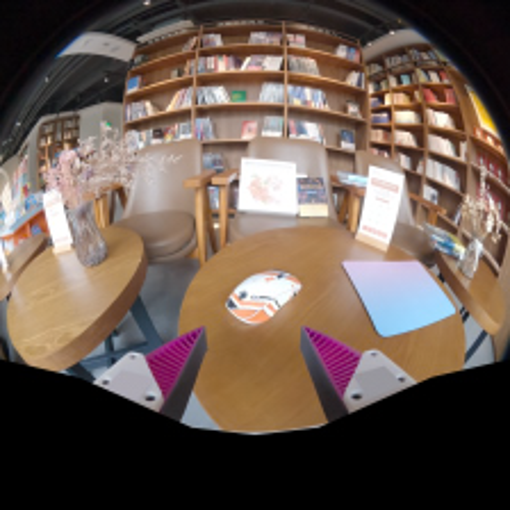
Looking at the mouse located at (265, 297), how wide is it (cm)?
6.4 centimeters
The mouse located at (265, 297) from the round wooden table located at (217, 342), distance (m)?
The distance is about 0.091 meters.
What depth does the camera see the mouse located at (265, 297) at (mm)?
273 millimeters from the camera.
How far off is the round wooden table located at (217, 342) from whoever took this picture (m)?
Somewhere near 0.239 meters.
